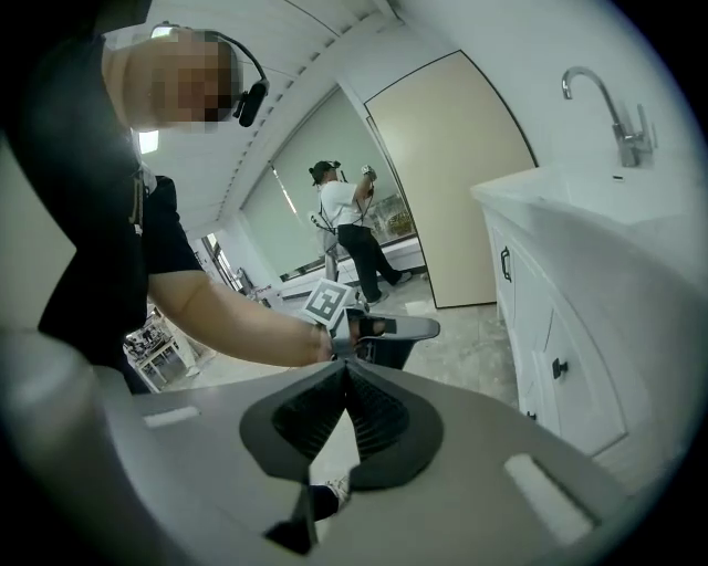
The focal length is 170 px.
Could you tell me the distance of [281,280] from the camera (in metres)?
4.172

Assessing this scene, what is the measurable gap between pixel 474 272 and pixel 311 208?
2452mm

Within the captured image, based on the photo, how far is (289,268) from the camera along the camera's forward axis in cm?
370.4

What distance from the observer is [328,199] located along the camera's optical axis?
58.02 inches

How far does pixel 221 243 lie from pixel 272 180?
3514 mm

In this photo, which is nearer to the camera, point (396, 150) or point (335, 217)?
point (396, 150)

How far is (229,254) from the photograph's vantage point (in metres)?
4.784

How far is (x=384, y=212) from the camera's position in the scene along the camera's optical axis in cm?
211.6

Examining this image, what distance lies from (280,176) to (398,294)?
108.34 inches

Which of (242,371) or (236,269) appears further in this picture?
(236,269)

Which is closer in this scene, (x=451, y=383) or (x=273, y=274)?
(x=451, y=383)

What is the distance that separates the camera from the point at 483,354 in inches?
27.67

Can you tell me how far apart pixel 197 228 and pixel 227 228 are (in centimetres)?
84.5

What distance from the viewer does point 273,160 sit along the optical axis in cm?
244.4

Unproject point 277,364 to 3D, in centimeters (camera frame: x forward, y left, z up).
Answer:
(22.8, 11.0, -13.0)

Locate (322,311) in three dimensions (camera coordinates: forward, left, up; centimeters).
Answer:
(22.8, 3.7, -4.4)

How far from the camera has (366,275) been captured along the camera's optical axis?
1.768 meters
